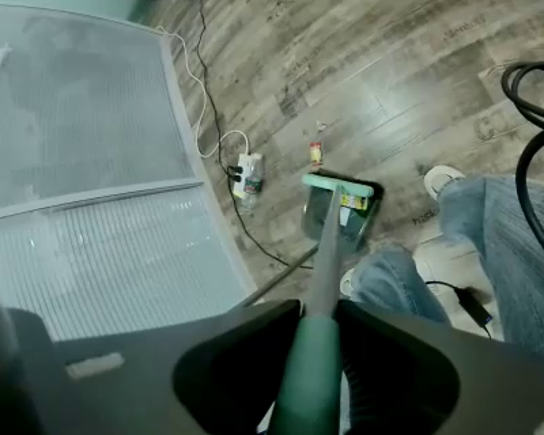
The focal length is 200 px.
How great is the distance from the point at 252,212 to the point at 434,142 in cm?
84.1

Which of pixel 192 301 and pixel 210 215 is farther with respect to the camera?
pixel 210 215

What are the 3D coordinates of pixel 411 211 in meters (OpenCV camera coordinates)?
(0.453, -0.016, 0.576)

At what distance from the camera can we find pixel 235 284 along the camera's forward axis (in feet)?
3.71

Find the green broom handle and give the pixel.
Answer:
(318,284)

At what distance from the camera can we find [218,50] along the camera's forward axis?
978 mm

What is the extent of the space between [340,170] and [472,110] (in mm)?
487

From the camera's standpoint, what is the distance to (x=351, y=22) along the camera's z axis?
53.2cm

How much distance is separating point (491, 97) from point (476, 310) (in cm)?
71.1

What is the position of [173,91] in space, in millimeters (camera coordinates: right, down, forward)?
(-705, -827, 1255)

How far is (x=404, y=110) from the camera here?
0.51 meters

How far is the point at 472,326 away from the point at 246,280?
1.08 meters

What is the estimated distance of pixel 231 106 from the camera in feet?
3.23

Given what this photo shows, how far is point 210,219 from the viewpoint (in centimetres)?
117.8

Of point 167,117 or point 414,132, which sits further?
point 167,117

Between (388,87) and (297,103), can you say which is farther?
(297,103)

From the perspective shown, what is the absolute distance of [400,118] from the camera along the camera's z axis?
52.9cm

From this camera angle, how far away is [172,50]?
4.228 feet
